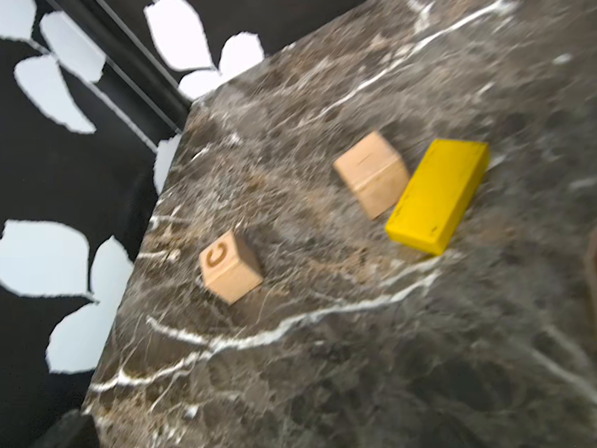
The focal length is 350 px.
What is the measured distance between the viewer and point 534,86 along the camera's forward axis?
0.709 feet

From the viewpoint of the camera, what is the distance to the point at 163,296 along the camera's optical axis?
292 mm

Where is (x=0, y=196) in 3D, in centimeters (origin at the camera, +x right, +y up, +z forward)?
(-27.3, 2.4, 29.3)

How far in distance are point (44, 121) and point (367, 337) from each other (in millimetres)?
370

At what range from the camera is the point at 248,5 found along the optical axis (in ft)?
1.298

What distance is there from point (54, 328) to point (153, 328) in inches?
4.73

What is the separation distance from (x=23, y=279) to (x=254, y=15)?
1.161 feet

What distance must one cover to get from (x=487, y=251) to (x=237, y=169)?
22.1cm

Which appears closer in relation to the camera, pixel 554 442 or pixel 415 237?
pixel 554 442

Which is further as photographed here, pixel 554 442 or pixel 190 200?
pixel 190 200

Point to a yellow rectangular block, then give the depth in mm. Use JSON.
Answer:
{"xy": [437, 195], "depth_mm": 193}

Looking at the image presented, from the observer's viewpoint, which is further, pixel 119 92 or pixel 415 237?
pixel 119 92

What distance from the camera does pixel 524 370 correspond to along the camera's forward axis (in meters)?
0.151

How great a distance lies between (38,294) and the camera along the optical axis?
0.305 m

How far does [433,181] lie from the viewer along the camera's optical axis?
199 millimetres

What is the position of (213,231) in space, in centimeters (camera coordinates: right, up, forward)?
(-7.6, -0.6, 30.3)

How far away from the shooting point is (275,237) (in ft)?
0.853

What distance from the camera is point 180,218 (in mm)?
341
